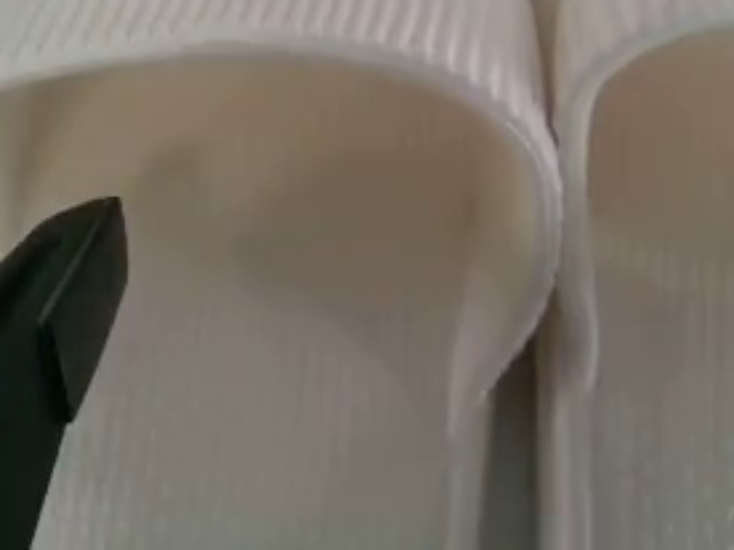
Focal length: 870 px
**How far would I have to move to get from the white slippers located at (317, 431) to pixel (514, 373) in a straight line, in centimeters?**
3.9

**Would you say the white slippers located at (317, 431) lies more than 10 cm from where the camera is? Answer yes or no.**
Yes.

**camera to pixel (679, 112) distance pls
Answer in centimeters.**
17.6

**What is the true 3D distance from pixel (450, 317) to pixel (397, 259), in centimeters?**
1.6

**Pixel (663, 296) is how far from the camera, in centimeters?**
16.5

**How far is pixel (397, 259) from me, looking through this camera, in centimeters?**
17.1

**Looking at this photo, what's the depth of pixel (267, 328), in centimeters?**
16.6

